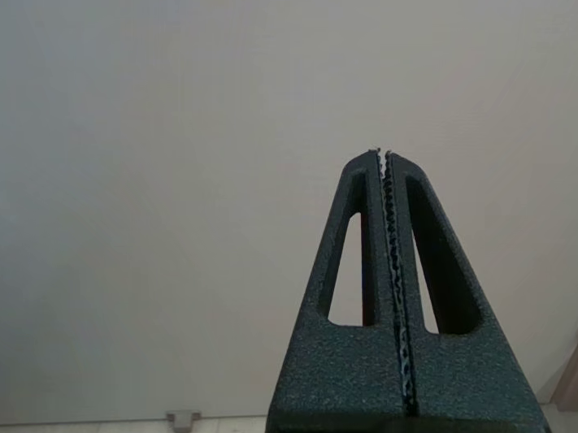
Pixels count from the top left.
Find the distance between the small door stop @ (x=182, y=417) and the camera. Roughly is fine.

~861 mm

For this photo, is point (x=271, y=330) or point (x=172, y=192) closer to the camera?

point (x=172, y=192)

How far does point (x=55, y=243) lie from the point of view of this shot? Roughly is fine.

~647 mm

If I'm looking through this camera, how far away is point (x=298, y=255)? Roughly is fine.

~646 mm

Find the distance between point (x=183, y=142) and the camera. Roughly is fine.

~552 mm

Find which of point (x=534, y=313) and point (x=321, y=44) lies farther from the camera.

point (x=534, y=313)

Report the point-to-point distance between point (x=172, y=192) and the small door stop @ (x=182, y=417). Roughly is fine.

~442 mm

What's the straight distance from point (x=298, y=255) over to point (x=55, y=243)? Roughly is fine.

~291 mm

